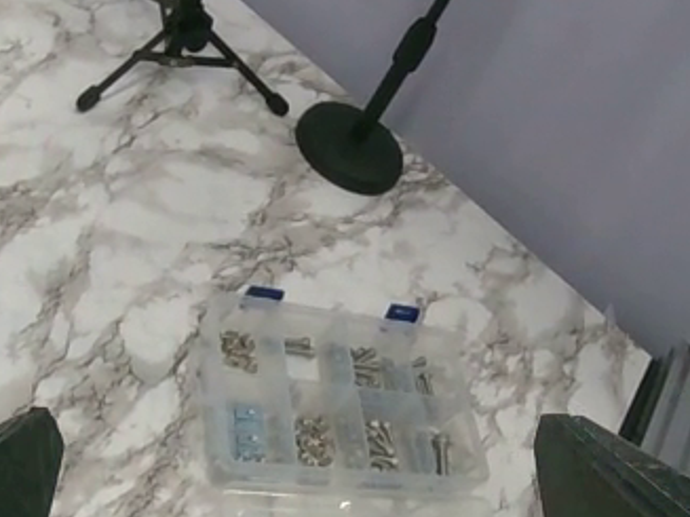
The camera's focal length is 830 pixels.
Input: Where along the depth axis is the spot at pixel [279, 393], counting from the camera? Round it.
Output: 22 inches.
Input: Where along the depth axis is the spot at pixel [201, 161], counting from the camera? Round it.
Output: 28 inches.
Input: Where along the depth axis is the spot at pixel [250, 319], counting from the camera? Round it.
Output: 23 inches.
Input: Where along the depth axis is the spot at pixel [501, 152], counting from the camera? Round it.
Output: 34 inches.
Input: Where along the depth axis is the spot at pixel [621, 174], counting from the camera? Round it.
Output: 32 inches.
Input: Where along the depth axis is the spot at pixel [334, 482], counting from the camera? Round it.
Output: 21 inches.
